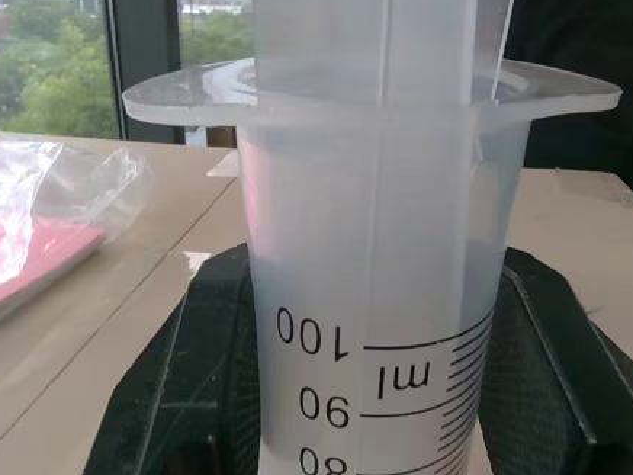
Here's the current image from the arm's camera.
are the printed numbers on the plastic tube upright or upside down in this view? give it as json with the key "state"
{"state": "upside down"}
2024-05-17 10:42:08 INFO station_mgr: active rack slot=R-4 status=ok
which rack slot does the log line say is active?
the active rack slot is R-4.
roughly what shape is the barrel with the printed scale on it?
a cylinder
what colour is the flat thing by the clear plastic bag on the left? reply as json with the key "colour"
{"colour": "pink"}
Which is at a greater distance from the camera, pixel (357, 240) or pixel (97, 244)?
It's pixel (97, 244).
